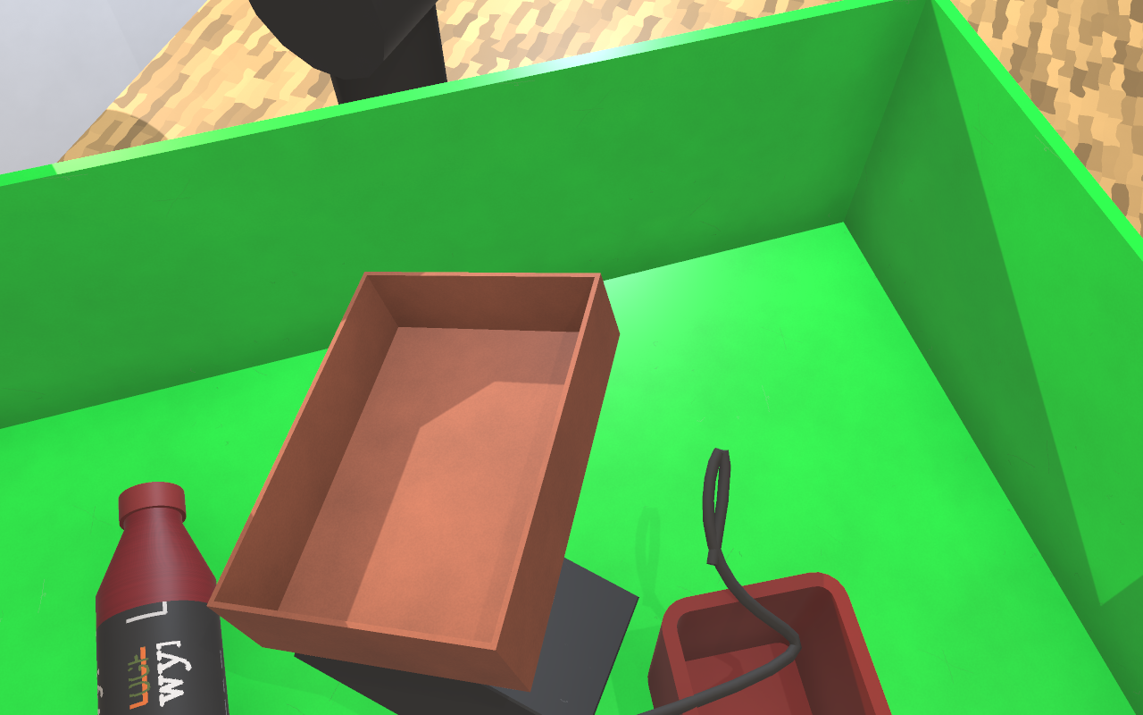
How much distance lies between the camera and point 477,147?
437mm

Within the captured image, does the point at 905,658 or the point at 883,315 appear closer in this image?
the point at 905,658

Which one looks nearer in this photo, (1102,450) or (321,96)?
(1102,450)

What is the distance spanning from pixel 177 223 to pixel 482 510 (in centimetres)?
19.9

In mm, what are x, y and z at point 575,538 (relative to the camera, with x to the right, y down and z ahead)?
(2, 93, 471)

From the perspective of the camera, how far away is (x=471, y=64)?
2.182 ft

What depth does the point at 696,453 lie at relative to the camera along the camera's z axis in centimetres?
49.6

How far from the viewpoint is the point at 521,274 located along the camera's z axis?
1.256 feet

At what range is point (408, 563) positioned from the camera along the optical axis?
0.35 meters

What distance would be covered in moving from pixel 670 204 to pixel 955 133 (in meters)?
0.15

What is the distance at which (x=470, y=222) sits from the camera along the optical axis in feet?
1.57

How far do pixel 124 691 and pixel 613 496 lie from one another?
0.787ft

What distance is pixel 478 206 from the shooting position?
47.1 cm

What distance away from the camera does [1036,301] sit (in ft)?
1.38

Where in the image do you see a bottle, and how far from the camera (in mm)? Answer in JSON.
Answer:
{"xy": [158, 615], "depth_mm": 400}

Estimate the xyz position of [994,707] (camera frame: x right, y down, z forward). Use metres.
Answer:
(0.196, 0.162, 0.426)

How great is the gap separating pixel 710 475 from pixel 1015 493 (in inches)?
7.97

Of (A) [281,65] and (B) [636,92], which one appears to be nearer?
(B) [636,92]
